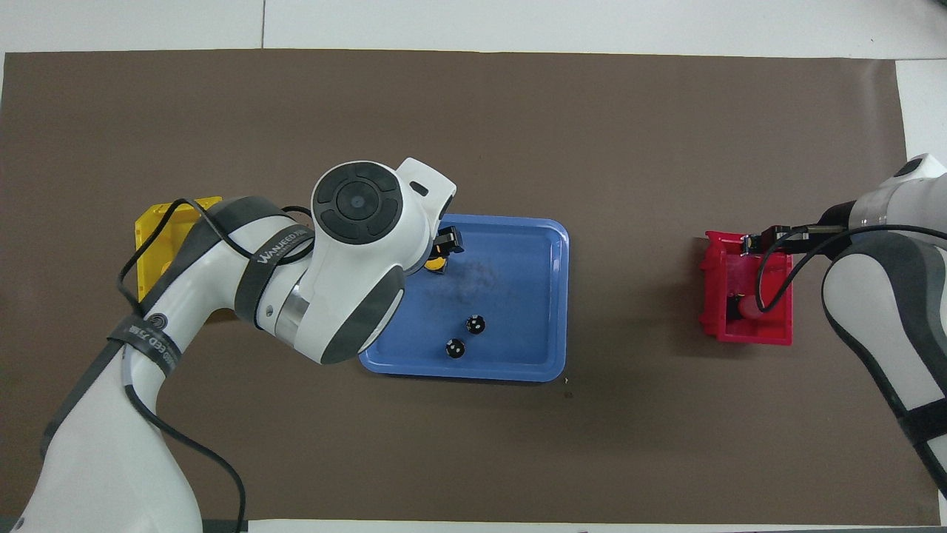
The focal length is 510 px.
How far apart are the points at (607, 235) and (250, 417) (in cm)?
66.1
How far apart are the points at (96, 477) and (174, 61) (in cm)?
82.3
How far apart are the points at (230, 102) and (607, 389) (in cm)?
81.2
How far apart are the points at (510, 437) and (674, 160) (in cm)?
54.7
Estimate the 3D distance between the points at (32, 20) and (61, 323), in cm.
55.8
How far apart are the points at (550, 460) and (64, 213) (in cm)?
92.7
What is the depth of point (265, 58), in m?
0.891
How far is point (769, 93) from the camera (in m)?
0.887
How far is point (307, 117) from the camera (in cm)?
88.6
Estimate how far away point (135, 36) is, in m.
0.915
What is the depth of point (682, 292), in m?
0.849
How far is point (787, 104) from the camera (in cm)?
88.6
